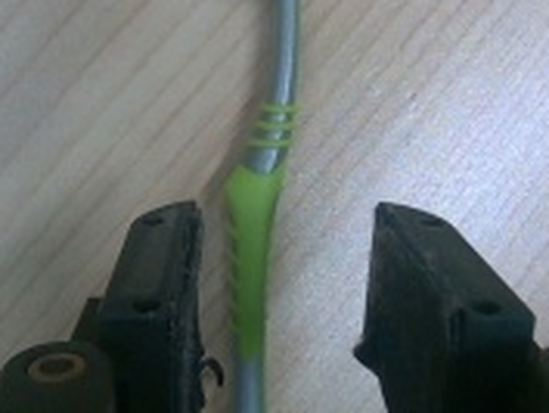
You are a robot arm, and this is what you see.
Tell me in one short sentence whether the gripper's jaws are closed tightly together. No, the jaws are open with a gap between them.
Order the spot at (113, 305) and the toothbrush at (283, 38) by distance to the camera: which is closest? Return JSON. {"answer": "spot at (113, 305)"}
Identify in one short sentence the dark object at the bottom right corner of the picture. It is one of the gripper's black jaws.
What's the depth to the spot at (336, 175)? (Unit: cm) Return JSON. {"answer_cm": 14.5}
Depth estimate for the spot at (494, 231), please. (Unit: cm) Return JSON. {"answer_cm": 14.9}
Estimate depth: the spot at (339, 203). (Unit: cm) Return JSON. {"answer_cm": 14.5}
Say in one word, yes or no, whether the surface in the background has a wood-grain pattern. Yes
